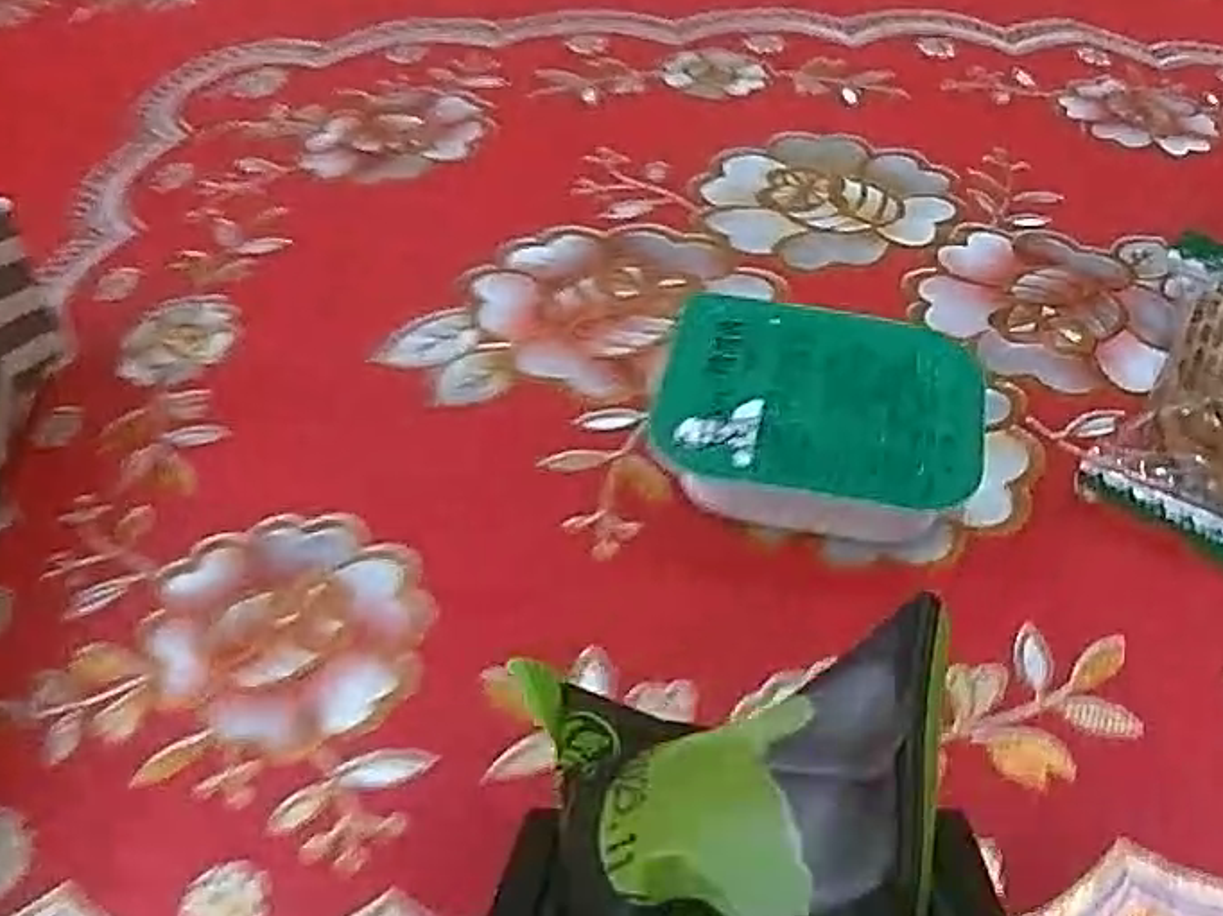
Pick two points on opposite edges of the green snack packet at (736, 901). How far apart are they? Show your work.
True size ~ 3.3 cm
Edges: (560, 904), (926, 898)
Size in pixels = sqrt((926 - 560)**2 + (904 - 898)**2) = 366 px
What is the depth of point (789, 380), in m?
0.17
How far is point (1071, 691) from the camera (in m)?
0.16
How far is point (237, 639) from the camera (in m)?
0.16
